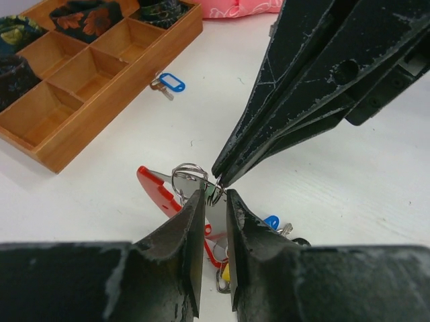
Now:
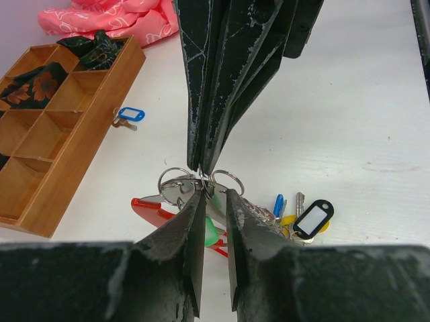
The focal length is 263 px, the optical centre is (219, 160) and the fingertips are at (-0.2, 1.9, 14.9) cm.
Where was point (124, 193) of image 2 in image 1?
[140, 157]
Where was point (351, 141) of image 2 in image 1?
[374, 193]
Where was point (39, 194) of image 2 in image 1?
[62, 130]
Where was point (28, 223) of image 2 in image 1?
[43, 154]
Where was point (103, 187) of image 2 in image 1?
[121, 143]
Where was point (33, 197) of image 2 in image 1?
[56, 131]
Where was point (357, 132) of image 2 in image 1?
[382, 186]
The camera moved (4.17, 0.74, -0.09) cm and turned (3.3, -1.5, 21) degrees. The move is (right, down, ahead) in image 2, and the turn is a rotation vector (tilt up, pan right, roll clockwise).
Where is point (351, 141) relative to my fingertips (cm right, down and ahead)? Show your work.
Match in image 1: (374, 193)
Lens distortion: small
Without the rotation = (374, 193) rotated by (-3.3, 1.5, -21) degrees = (388, 148)
Disparity in x = 388 - 351 = 37 px
Pixels from centre = 388 - 219 = 169 px
Depth = (focal length · move right - pixels from centre · move ahead) / disparity = (263 · 4.17 - 169 · (-0.09)) / 37 = (1096.71 - (-15.21)) / 37 = 1111.92 / 37 = 30.1 cm
Right of the camera ≈ 15.3 cm
Down from the camera ≈ -2.2 cm
Offset = (right, down, depth) - fingertips = (15.3, -2.2, 30.1) - (-0.2, 1.9, 14.9) = (15.5, -4.1, 15.2) cm
If I closed now, would that point be between the fingertips? no
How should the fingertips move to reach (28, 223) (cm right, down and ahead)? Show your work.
Match in image 1: (43, 154)
Lens distortion: small
Without the rotation = (43, 154) rotated by (-3.3, 1.5, -21) degrees = (64, 230)
Disparity in x = 64 - 28 = 36 px
Pixels from centre = 64 - 219 = -155 px
Depth = (focal length · move right - pixels from centre · move ahead) / disparity = (263 · 4.17 - (-155) · (-0.09)) / 36 = (1096.71 - 13.95) / 36 = 1082.76 / 36 = 30.1 cm
Right of the camera ≈ -22.2 cm
Down from the camera ≈ 7.4 cm
Offset = (right, down, depth) - fingertips = (-22.2, 7.4, 30.1) - (-0.2, 1.9, 14.9) = (-22.0, 5.5, 15.2) cm
If I closed now, would that point be between the fingertips? no
